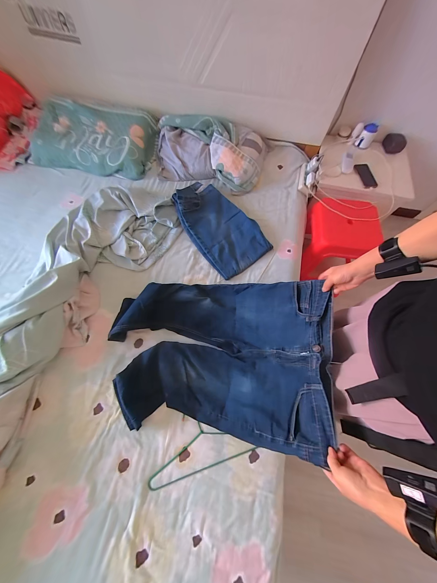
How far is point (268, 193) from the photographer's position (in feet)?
3.41

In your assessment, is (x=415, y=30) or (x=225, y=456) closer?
(x=225, y=456)

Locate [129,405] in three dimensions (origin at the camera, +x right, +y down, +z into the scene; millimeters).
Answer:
(-294, 378, 651)

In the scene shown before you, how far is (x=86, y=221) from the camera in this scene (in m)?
0.88

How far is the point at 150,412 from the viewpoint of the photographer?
674 millimetres

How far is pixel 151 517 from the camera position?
60.5 centimetres

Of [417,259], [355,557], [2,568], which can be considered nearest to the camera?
[417,259]

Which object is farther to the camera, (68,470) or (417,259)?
(68,470)

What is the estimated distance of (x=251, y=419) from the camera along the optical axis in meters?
0.60

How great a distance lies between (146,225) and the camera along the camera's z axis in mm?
937

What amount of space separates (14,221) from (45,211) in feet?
0.46

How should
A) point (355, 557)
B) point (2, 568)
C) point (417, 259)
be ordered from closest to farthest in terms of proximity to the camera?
1. point (417, 259)
2. point (2, 568)
3. point (355, 557)

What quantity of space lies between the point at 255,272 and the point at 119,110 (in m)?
1.10

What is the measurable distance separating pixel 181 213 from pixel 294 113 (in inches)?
30.19

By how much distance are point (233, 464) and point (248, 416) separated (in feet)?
0.63

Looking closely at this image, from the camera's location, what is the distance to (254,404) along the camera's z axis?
625mm

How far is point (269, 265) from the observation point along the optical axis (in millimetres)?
895

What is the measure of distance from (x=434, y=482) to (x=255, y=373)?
1.429 ft

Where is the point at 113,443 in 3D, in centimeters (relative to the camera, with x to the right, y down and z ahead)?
(-35.3, 51.1, 66.2)

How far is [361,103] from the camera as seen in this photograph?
0.97 m

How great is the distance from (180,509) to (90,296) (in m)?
0.81

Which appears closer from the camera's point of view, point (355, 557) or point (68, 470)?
point (68, 470)

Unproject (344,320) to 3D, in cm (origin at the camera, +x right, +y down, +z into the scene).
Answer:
(38.8, 9.1, 60.5)
